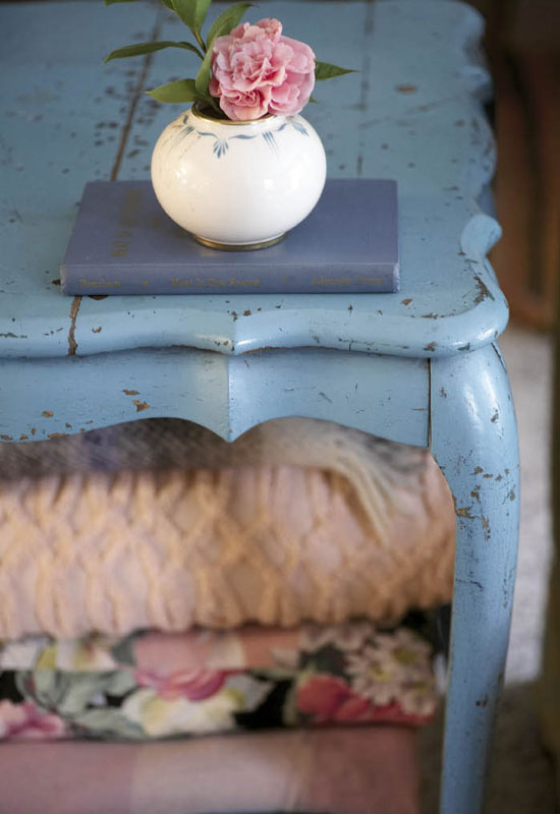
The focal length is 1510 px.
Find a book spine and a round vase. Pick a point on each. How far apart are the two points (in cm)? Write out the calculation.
Book spine: at (232, 283), depth ≈ 93.4 cm
Round vase: at (237, 177), depth ≈ 91.9 cm
Offset across the image ≈ 6.3 cm
Depth offset = 93.4 - 91.9 = 1.5 cm
Straight-line distance = √(offset across the image² + depth offset²) = √(6.3² + 1.5²) = 6.5 cm
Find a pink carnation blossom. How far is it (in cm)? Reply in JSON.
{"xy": [261, 71], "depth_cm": 89.4}
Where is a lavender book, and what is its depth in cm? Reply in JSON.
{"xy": [191, 268], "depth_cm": 93.4}
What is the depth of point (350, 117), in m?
1.19
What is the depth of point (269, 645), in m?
1.15
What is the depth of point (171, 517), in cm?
112.1
